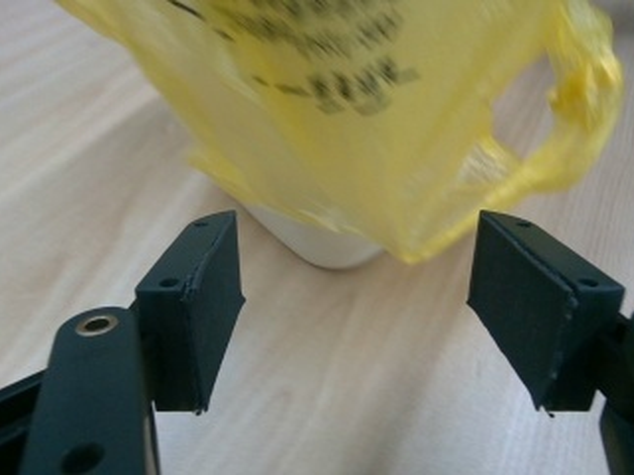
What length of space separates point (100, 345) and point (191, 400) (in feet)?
0.071

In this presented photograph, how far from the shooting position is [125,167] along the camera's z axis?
24.4 cm

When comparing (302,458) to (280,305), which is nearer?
(302,458)

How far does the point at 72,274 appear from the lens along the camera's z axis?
0.643 ft

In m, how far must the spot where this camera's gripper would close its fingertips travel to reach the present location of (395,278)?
0.081

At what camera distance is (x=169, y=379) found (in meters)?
0.079

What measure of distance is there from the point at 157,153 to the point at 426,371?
18.9cm

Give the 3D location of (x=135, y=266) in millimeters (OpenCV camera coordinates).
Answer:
(-83, 13, 197)

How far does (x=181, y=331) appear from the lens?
76 millimetres

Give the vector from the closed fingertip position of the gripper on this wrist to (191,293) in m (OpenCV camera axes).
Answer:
(-0.034, 0.008, -0.035)

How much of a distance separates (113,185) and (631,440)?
240 millimetres

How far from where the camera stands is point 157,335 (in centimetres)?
7.6

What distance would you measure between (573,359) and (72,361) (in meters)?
0.080

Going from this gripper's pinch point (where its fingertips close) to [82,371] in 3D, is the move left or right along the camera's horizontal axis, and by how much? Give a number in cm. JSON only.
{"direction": "left", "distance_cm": 4.5}

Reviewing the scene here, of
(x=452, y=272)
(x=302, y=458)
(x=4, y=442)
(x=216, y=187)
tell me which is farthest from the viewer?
(x=216, y=187)

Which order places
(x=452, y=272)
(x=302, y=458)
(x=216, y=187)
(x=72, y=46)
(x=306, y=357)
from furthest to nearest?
(x=72, y=46) → (x=216, y=187) → (x=452, y=272) → (x=306, y=357) → (x=302, y=458)

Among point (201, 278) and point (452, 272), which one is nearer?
point (201, 278)

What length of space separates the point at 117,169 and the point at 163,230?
2.37 inches

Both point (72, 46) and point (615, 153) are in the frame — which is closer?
point (615, 153)

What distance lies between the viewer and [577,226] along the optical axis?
7.96 inches

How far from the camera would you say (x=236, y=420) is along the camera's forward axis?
152 millimetres

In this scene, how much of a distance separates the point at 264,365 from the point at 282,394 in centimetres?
1.4

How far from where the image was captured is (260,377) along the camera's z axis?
16.2cm

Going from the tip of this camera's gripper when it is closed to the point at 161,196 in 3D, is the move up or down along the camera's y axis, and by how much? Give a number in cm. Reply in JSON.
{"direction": "up", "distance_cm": 2.3}

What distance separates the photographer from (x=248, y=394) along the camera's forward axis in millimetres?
158

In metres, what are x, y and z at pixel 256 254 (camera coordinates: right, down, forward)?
(-0.028, 0.008, 0.199)

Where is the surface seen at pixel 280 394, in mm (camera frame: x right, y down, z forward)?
(-13, 58, 157)
